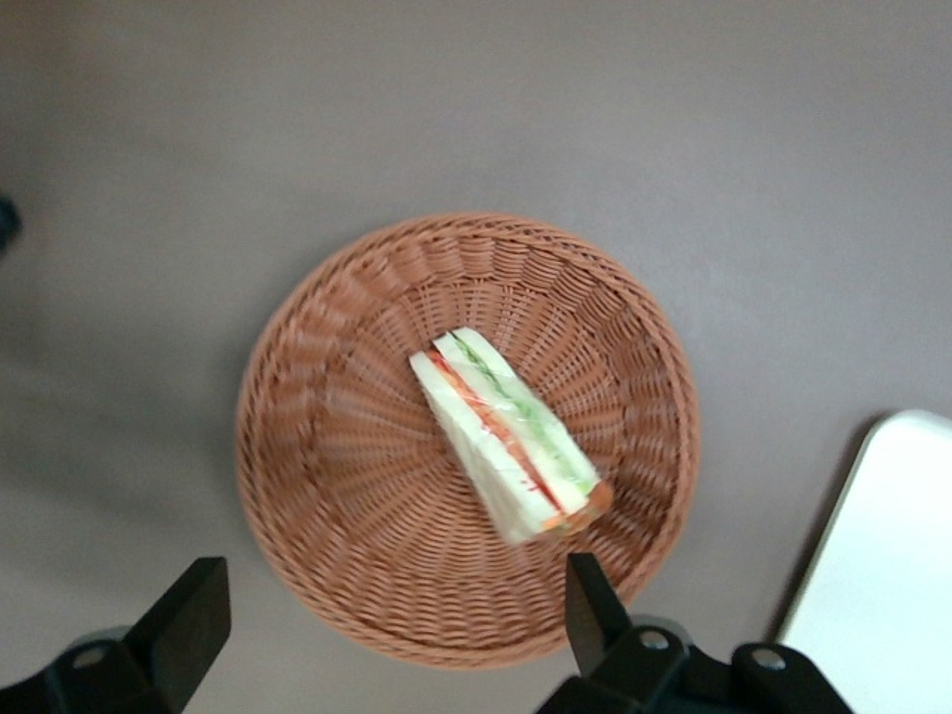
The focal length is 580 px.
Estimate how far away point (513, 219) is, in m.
0.350
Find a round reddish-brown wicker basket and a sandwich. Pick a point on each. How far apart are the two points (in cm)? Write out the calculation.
Round reddish-brown wicker basket: at (305, 446), depth ≈ 39.0 cm
Sandwich: at (506, 432), depth ≈ 32.4 cm
Offset in the image plane ≈ 13.4 cm
Depth offset = 39.0 − 32.4 = 6.6 cm
Total distance = √(offset in the image plane² + depth offset²) = √(13.4² + 6.6²) = 14.9 cm
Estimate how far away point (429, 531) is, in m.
0.404
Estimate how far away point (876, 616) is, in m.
0.456
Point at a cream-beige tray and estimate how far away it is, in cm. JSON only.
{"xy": [894, 580], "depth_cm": 45.3}
